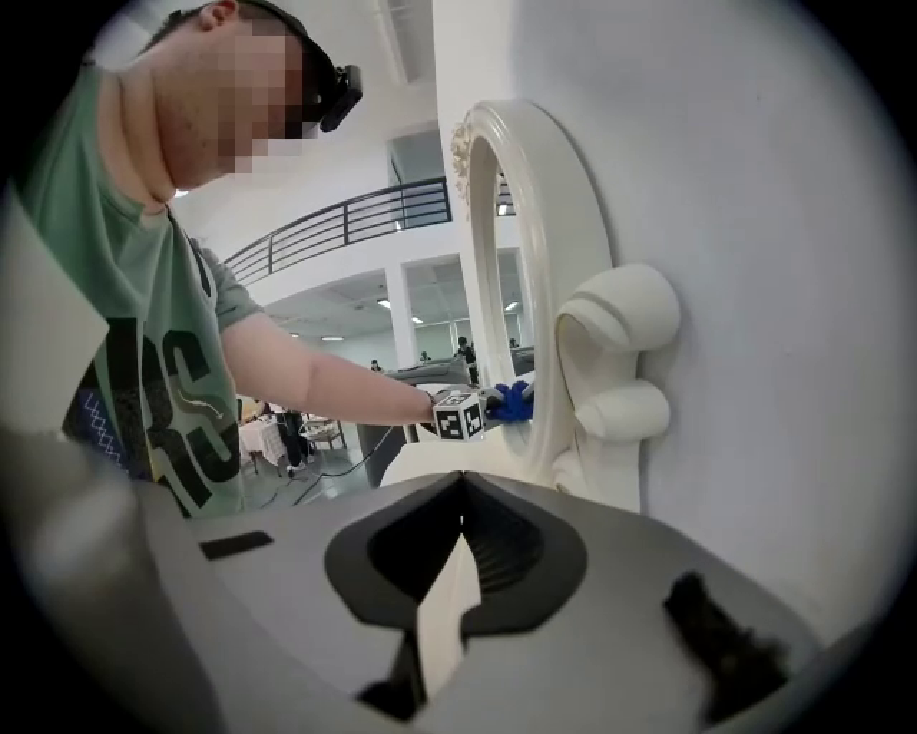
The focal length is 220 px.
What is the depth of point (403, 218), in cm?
245.7
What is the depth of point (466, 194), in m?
0.405
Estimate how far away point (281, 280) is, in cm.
254.6
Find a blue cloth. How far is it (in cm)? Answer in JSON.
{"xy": [513, 409], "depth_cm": 46.2}
